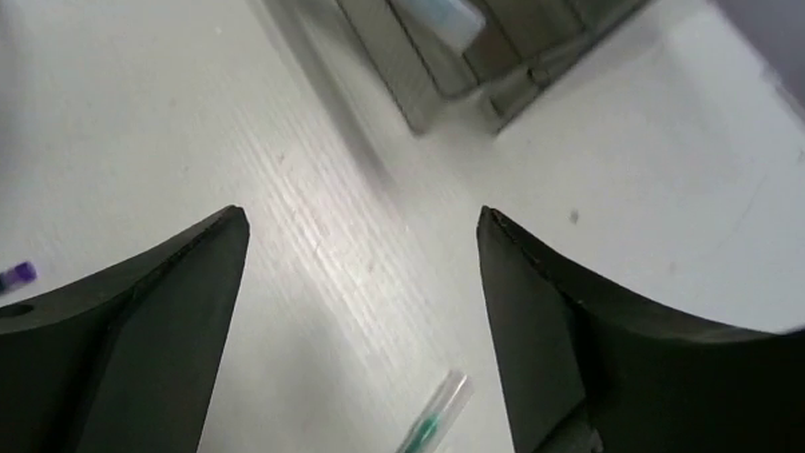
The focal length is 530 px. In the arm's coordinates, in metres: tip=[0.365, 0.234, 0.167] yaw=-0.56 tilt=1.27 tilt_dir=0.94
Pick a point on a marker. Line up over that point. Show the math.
Marker: pixel (23, 274)
Spot straight below the gripper: (308, 289)
Gap right in the image ≈ -0.139 m
Gap up in the image ≈ 0.000 m
Image right, in the arm's axes = (cos(yaw), sin(yaw)) = (cos(-0.56), sin(-0.56)) = (0.847, -0.531)
Image up, in the arm's axes = (-sin(yaw), cos(yaw)) = (0.531, 0.847)
Move = gap right * image right + gap up * image up = -0.139 * (0.847, -0.531) + 0.000 * (0.531, 0.847) = (-0.118, 0.074) m
Goal = tip + move = (0.365, 0.234) + (-0.118, 0.074) = (0.247, 0.308) m
Distance to move = sqrt((-0.118)^2 + 0.074^2) = 0.139 m
Lined up to begin with (within 0.02 m)? 0.139 >= 0.02, so no
